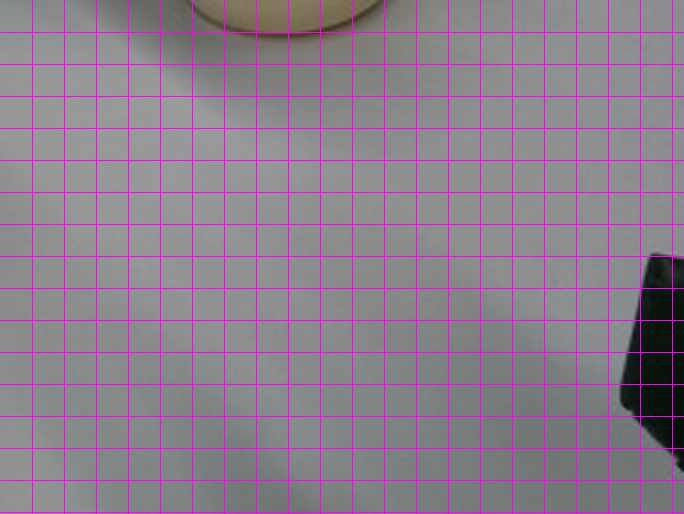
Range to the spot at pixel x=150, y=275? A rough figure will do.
206 millimetres
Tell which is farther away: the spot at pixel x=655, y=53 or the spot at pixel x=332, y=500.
The spot at pixel x=655, y=53
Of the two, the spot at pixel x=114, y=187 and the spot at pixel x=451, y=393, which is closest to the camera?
The spot at pixel x=451, y=393
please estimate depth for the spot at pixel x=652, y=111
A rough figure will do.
253 millimetres
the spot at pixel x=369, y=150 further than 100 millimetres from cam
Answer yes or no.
Yes
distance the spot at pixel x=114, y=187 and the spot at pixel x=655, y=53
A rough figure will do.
214 millimetres
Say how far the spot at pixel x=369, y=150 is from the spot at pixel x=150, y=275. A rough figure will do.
90 millimetres
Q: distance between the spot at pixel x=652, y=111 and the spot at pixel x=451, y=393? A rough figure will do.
138 millimetres
